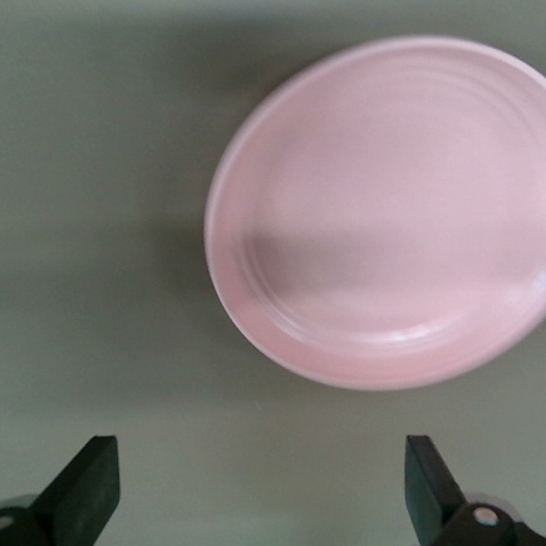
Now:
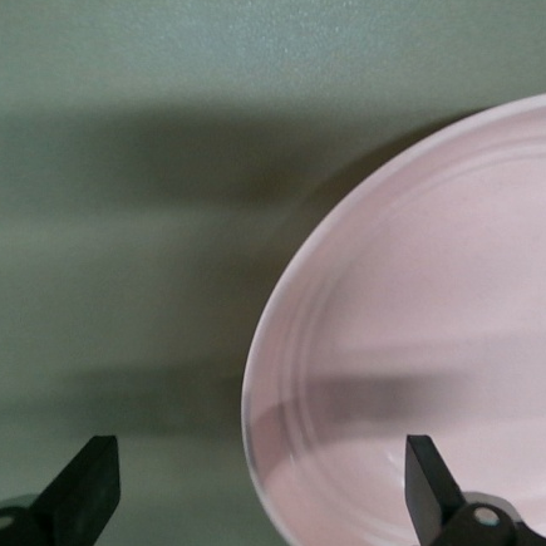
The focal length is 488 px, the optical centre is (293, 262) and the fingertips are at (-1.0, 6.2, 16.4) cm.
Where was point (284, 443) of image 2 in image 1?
[245, 285]
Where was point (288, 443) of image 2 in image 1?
[248, 286]
